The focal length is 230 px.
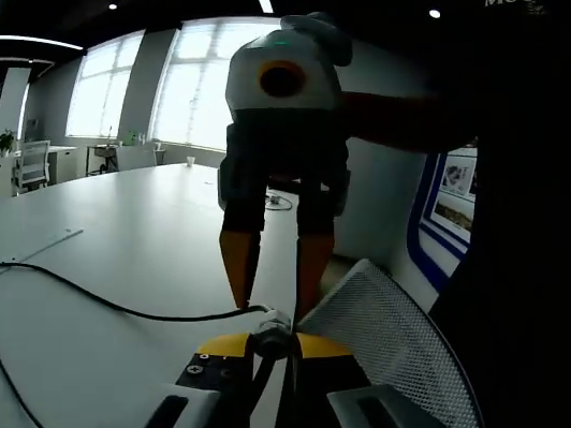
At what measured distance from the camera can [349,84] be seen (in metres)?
2.101

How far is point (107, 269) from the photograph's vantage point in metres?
0.338

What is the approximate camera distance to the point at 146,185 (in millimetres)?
991

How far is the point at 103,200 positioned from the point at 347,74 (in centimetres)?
245.8

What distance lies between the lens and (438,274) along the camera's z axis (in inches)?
57.03

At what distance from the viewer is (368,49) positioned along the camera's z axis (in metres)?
1.977

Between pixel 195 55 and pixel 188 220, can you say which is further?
pixel 195 55

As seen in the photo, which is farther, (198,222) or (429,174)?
(429,174)

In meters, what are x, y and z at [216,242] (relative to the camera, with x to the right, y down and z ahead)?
(-0.186, 0.077, 0.589)

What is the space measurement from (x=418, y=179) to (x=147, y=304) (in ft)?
8.469

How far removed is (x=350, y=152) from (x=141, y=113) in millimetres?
2748

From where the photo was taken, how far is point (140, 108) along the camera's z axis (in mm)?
2428

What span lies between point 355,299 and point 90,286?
443mm

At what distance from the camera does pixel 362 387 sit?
0.058m

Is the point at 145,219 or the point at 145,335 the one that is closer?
the point at 145,335

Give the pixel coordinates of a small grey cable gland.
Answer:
[272,335]

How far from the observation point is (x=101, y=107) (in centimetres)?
250.9

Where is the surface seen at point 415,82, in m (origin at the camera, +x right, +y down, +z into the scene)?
(1.497, -1.533, 1.956)
